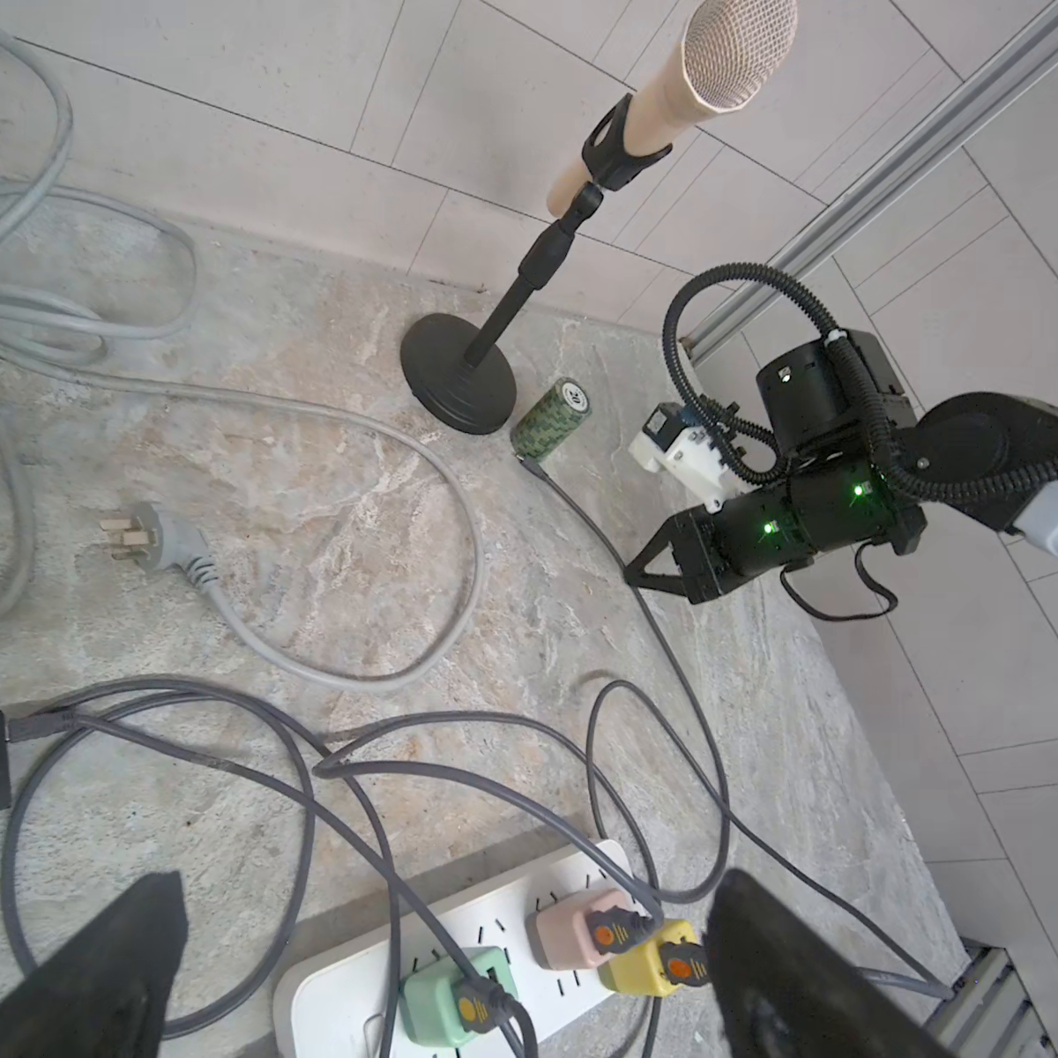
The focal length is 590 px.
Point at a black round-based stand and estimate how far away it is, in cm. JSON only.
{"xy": [465, 391], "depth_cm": 50.4}
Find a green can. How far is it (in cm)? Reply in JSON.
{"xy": [559, 413], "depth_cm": 48.8}
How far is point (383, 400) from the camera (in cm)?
47.0
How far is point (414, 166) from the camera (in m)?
0.49
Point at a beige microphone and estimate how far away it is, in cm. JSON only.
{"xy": [735, 46], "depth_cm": 27.8}
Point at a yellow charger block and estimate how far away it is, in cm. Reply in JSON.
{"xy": [629, 975], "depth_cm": 32.4}
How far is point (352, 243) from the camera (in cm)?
52.9
